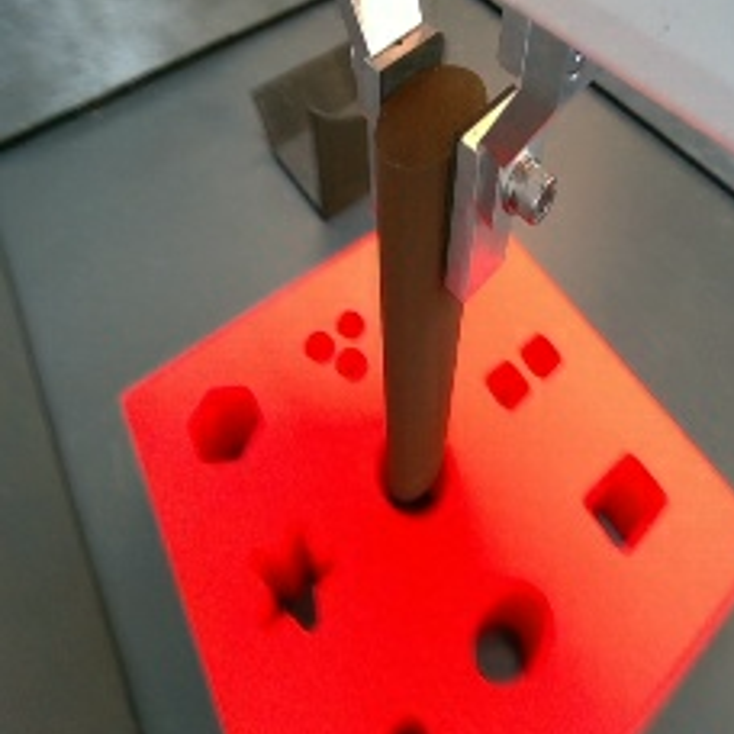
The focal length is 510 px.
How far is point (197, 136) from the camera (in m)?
0.44
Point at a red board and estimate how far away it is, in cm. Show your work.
Location: (571, 523)
Opposite edges: (206, 674), (645, 392)
Size in pixels = √((645 - 206)² + (674 - 392)²) = 522 px
Physical size ≈ 22.6 cm
Depth = focal length · physical size / size in pixels = 510 · 22.6 / 522 = 22.1 cm
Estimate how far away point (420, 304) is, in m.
0.14
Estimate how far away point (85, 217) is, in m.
0.39
